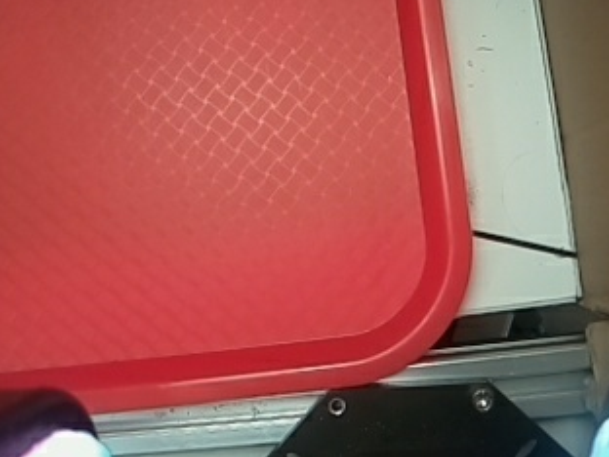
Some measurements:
pixel [213, 6] camera distance: 29.2 centimetres
pixel [469, 377] distance from lens: 28.2 centimetres
pixel [584, 272] depth (from camera): 27.4 centimetres
est. distance pixel [584, 272] to pixel [553, 381]: 5.1 centimetres
